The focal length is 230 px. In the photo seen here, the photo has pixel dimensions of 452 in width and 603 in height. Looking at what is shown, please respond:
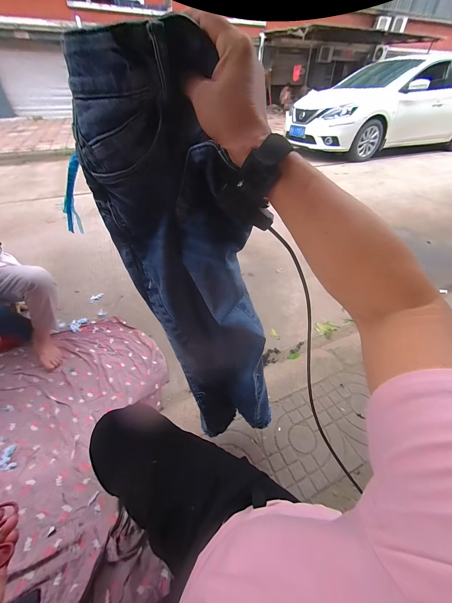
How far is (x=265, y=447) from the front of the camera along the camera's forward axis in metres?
0.817

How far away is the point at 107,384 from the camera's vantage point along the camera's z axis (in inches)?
42.04

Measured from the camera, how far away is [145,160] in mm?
275

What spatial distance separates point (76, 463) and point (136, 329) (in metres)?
0.659

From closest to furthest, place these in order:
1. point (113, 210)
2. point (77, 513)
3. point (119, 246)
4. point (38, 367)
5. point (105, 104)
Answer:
point (105, 104), point (113, 210), point (119, 246), point (77, 513), point (38, 367)

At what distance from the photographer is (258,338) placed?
48.7 centimetres

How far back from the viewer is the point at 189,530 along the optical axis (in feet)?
1.257

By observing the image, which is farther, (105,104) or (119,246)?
(119,246)

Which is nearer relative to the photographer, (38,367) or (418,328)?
(418,328)

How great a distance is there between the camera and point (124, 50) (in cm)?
20.0

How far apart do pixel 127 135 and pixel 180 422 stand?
0.874 meters

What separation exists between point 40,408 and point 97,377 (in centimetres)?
25.0

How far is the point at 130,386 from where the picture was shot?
107.9 cm

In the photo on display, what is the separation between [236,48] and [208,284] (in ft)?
0.862

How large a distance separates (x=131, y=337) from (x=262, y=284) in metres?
0.918

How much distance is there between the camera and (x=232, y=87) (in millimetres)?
205

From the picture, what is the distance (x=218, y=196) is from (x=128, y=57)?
5.55 inches

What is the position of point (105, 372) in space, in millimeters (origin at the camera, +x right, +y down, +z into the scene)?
(-583, 344, 1117)

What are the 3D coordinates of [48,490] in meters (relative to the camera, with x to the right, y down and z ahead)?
(-0.571, 0.609, 0.744)

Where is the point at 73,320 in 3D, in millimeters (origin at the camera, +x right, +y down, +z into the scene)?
(-877, 107, 1329)

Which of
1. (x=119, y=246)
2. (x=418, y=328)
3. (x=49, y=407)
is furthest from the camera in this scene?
(x=49, y=407)

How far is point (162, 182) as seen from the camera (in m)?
0.297

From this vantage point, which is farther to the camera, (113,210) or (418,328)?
(113,210)
